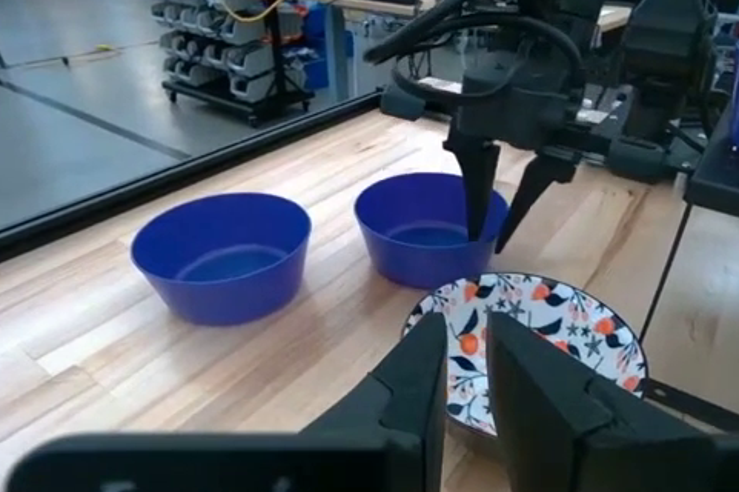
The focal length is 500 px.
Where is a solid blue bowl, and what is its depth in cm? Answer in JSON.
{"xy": [220, 252], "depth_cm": 39.7}
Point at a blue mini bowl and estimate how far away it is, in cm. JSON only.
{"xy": [410, 208], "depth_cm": 43.4}
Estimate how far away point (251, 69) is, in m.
2.92
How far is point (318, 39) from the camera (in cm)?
332.2
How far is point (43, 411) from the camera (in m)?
0.27
